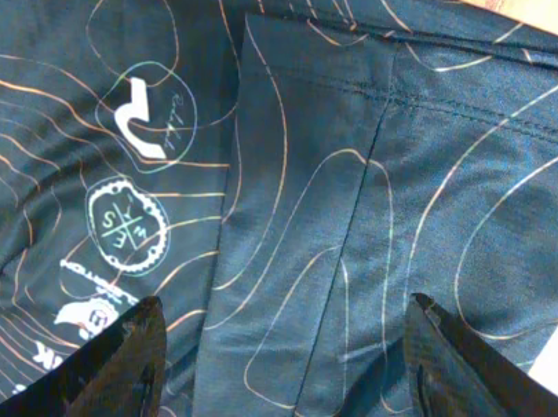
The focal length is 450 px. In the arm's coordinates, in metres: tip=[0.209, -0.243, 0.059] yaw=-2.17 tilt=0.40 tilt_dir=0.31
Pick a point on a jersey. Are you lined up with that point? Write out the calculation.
Jersey: pixel (398, 183)
Where the gripper would land: (345, 230)
Offset right in the image ≈ 0.018 m
Offset up in the image ≈ 0.018 m
Image right, in the arm's axes = (cos(yaw), sin(yaw)) = (cos(-2.17), sin(-2.17)) = (-0.564, -0.826)
Image up, in the arm's axes = (-sin(yaw), cos(yaw)) = (0.826, -0.564)
Move = offset right × image right + offset up × image up = 0.018 × (-0.564, -0.826) + 0.018 × (0.826, -0.564) = (0.005, -0.025) m
New position = tip + move = (0.209, -0.243) + (0.005, -0.025) = (0.214, -0.268) m
Length of the move = √(0.005² + (-0.025)²) = 0.025 m
Lined up (within 0.02 m)? 0.025 ≥ 0.02, so no
